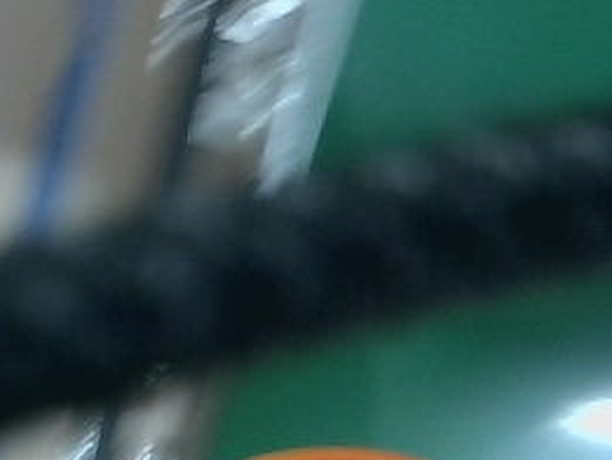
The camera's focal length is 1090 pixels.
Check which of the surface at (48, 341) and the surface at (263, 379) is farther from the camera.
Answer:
surface at (263, 379)
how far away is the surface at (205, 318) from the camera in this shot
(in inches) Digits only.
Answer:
7.1
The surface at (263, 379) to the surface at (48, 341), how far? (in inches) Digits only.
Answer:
2.6
